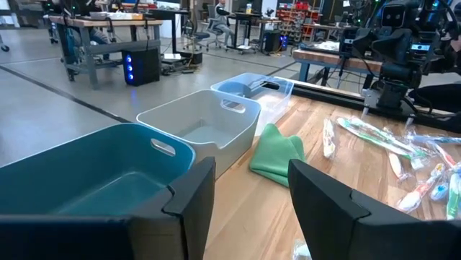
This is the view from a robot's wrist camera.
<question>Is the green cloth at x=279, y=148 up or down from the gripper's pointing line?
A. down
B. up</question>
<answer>A</answer>
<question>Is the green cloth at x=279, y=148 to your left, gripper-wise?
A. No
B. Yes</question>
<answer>A</answer>
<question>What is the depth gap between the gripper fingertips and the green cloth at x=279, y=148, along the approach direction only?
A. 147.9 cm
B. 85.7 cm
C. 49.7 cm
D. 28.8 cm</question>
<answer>D</answer>
